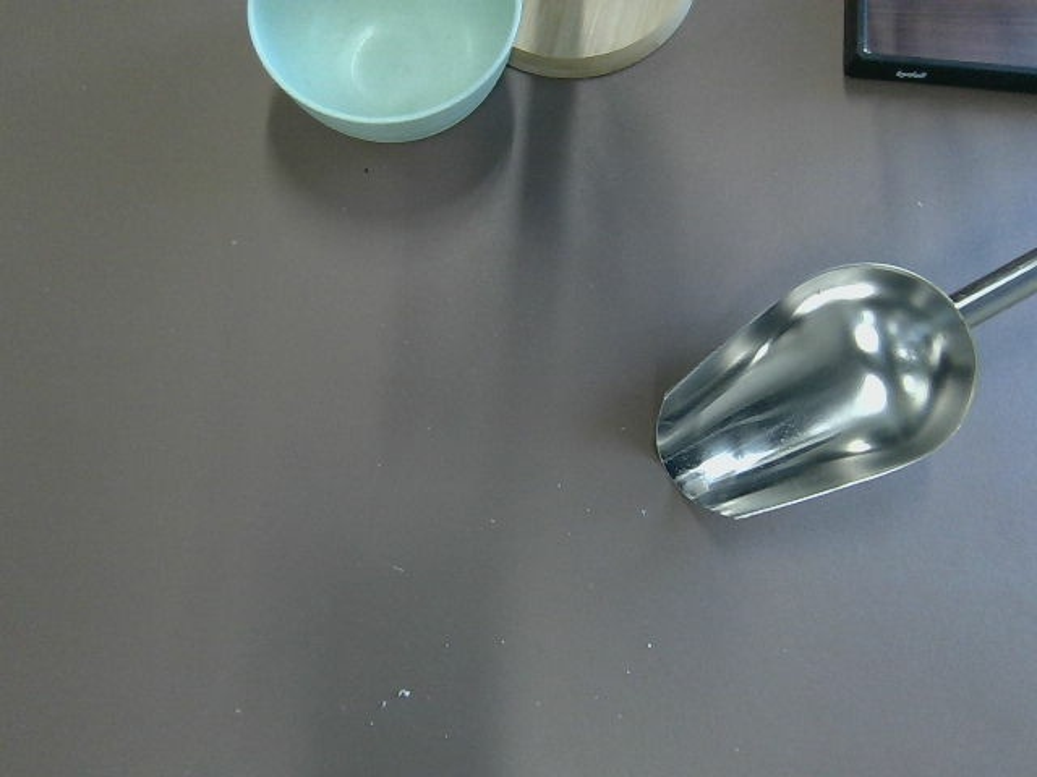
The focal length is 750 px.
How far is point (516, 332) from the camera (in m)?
0.392
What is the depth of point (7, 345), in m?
0.392
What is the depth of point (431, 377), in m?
0.388
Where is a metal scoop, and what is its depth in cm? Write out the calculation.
Position in the image: (848, 381)
Endpoints: (822, 274), (886, 471)
Size in the image = sqrt((886 - 822)^2 + (471 - 274)^2) = 207 px
True size ≈ 9.8 cm
Distance from the camera = focal length * true size / size in the image = 750 * 9.8 / 207 = 35.5 cm
